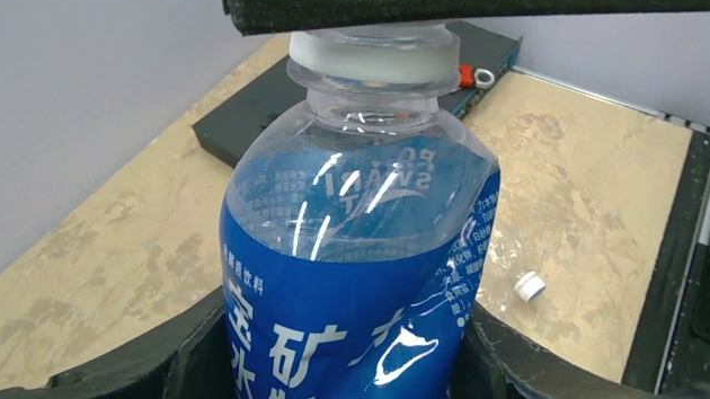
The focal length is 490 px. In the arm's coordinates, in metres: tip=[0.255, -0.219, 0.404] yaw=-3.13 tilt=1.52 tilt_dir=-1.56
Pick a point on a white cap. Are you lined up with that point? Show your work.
White cap: at (530, 285)
Spot straight below the gripper: (348, 283)
Gap right in the picture ≈ 0.158 m
Gap up in the picture ≈ 0.188 m
Picture right, in the arm's axes = (cos(yaw), sin(yaw)) = (cos(-3.13), sin(-3.13)) = (-1.000, -0.012)
Picture up, in the arm's axes = (-sin(yaw), cos(yaw)) = (0.012, -1.000)
Move = gap right * picture right + gap up * picture up = 0.158 * (-1.000, -0.012) + 0.188 * (0.012, -1.000) = (-0.156, -0.190) m
Goal = tip + move = (0.255, -0.219) + (-0.156, -0.190) = (0.099, -0.409) m
Distance to move = sqrt((-0.156)^2 + (-0.190)^2) = 0.246 m
Lined up (within 0.02 m)? 0.246 >= 0.02, so no
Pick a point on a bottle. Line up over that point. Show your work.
Bottle: at (357, 212)
Spot straight below the gripper: (348, 283)
Gap right in the picture ≈ 0.009 m
Gap up in the picture ≈ -0.023 m, ignoring height (the point only appears above the landing spot because of the viewpoint)
Picture right, in the arm's axes = (cos(yaw), sin(yaw)) = (cos(-3.13), sin(-3.13)) = (-1.000, -0.012)
Picture up, in the arm's axes = (-sin(yaw), cos(yaw)) = (0.012, -1.000)
Move = gap right * picture right + gap up * picture up = 0.009 * (-1.000, -0.012) + (-0.023) * (0.012, -1.000) = (-0.009, 0.023) m
Goal = tip + move = (0.255, -0.219) + (-0.009, 0.023) = (0.246, -0.196) m
Distance to move = sqrt((-0.009)^2 + 0.023^2) = 0.025 m
Already lined up (within 0.02 m)? 0.025 >= 0.02, so no
